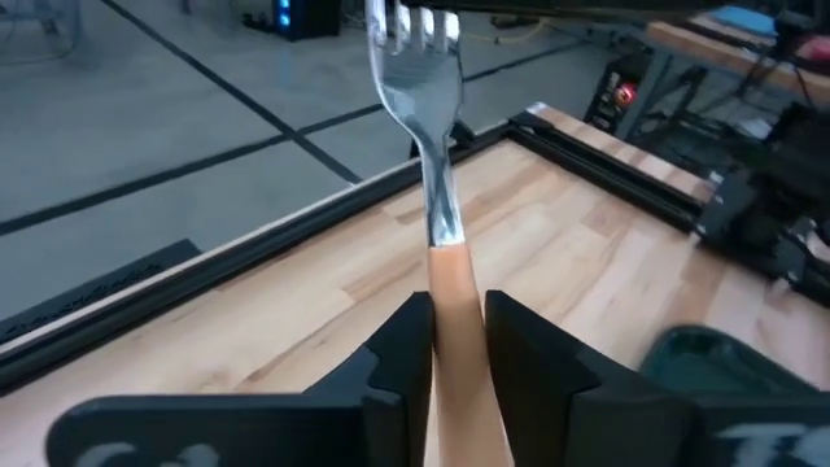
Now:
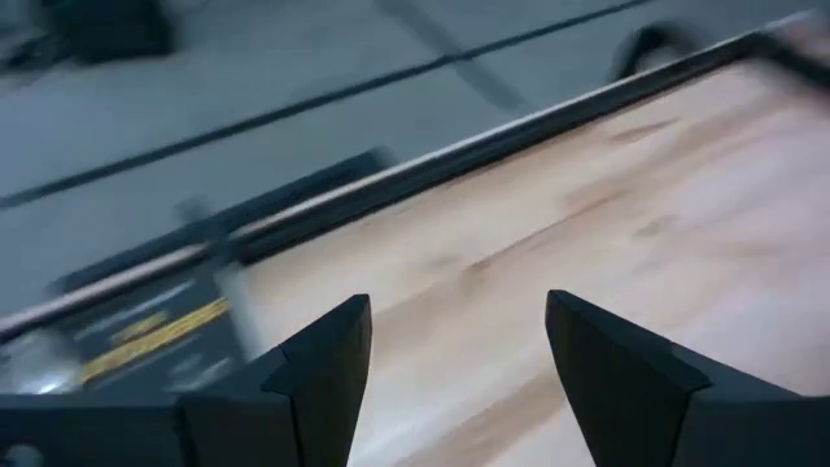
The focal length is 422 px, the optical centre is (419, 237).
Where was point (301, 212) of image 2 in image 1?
[18, 346]
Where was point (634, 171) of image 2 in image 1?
[423, 247]
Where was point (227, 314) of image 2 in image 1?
out of view
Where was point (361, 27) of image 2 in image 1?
[190, 106]
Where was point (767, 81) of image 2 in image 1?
[530, 155]
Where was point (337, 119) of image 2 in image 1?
[164, 203]
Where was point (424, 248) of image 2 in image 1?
[192, 364]
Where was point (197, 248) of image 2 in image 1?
out of view
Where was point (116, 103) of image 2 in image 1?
out of view
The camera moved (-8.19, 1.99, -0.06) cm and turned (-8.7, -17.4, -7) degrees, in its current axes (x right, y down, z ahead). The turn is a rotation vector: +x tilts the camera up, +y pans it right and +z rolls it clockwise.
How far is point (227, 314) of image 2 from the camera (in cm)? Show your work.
Match in image 1: out of view, so can't triangulate
Estimated depth ≈ 31.1 cm
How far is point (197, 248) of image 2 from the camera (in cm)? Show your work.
Match in image 1: out of view, so can't triangulate
Estimated depth ≈ 33.9 cm
